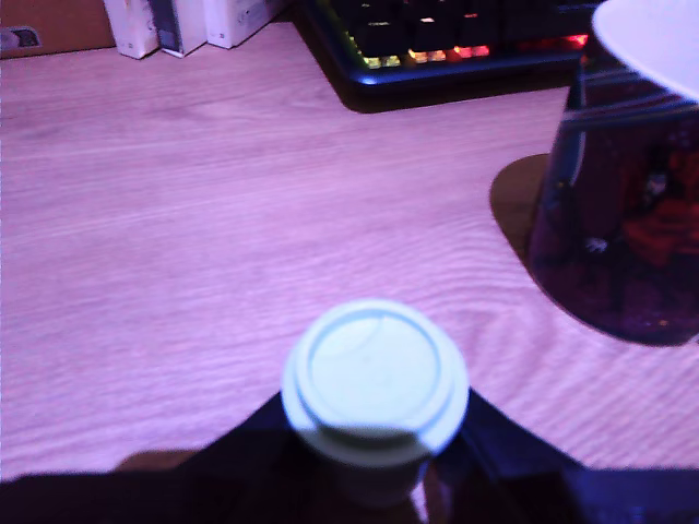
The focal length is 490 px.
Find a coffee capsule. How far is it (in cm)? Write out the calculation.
Position in the image: (375, 377)
Endpoints: (301, 337), (441, 451)
Size in the image = sqrt((441 - 301)^2 + (451 - 337)^2) = 181 px
Real size: about 3.3 cm
Depth = focal length * real size / size in the image = 490 * 3.3 / 181 = 8.9 cm
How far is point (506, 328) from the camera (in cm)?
15.8
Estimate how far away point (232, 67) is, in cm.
26.7
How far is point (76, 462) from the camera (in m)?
0.121
